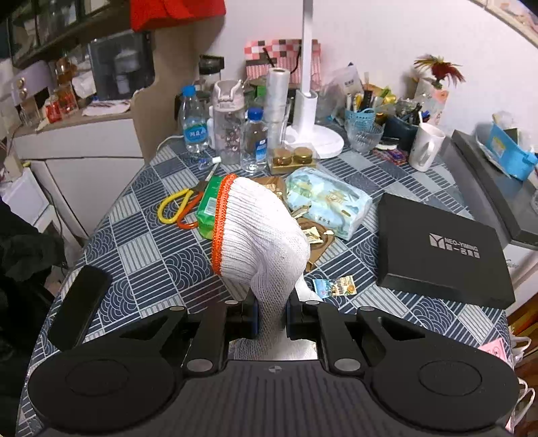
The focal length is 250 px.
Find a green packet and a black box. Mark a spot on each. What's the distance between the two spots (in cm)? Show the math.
Green packet: pixel (208, 205), depth: about 38.6 cm
Black box: pixel (434, 252), depth: about 38.0 cm
Difference in the image plane: about 39.4 cm
Depth difference = 38.6 - 38.0 = 0.6 cm
Straight-line distance = sqrt(difference in the image plane^2 + depth difference^2) = sqrt(39.4^2 + 0.6^2) = 39.4 cm
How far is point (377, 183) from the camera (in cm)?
55.4
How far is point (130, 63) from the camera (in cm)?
54.7
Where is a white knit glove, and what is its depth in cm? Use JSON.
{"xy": [260, 248], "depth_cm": 13.9}
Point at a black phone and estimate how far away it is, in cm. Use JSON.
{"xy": [75, 314], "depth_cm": 29.7}
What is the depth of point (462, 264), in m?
0.36
